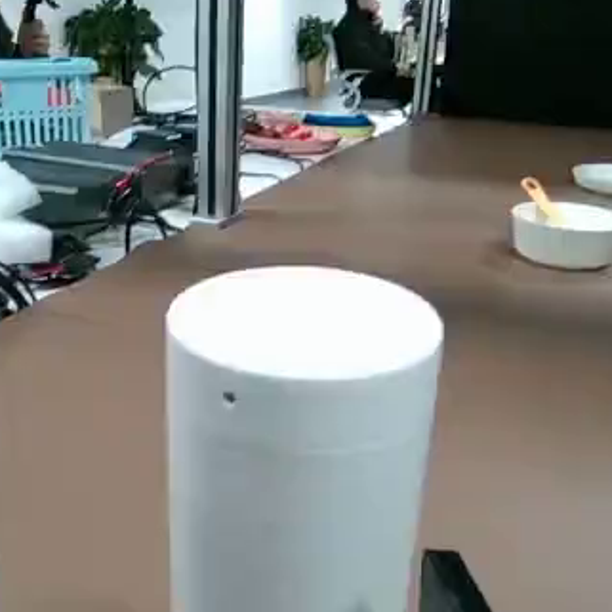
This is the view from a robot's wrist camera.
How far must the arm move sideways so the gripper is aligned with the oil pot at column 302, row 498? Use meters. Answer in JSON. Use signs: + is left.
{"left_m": -0.019}
